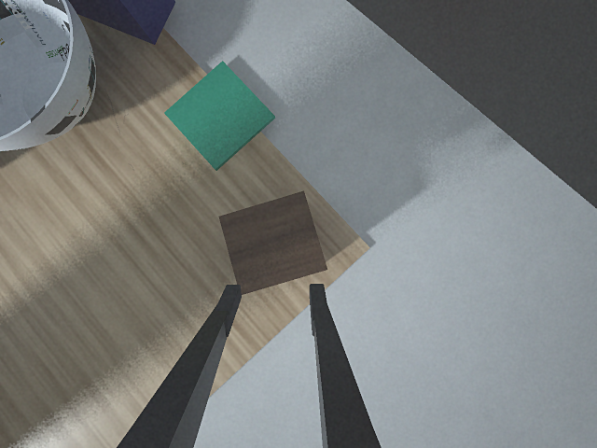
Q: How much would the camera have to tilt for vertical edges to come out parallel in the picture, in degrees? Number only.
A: 85
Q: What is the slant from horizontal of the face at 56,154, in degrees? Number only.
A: 0
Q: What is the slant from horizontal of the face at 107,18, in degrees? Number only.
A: 90
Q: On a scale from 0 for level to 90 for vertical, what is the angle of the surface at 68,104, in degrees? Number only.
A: 75
